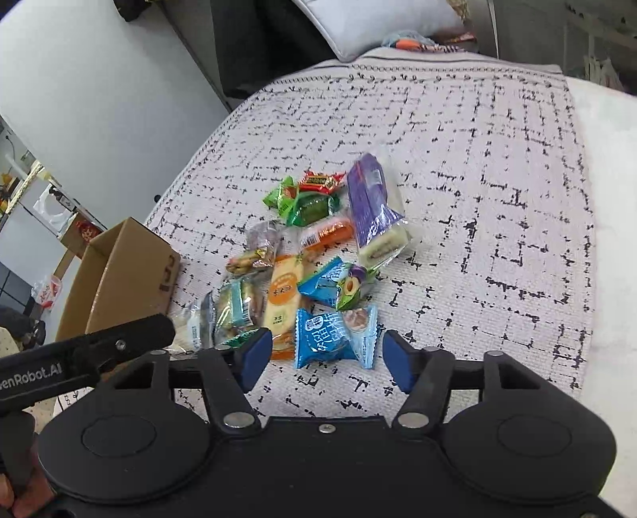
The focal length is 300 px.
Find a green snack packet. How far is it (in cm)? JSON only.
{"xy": [310, 207], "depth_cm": 27.8}
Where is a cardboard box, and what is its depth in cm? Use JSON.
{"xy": [127, 272], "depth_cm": 28.5}
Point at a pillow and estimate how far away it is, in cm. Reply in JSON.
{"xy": [352, 26], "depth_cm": 44.3}
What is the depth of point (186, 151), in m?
1.385
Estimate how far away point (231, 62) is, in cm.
53.6
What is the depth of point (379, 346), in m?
0.202
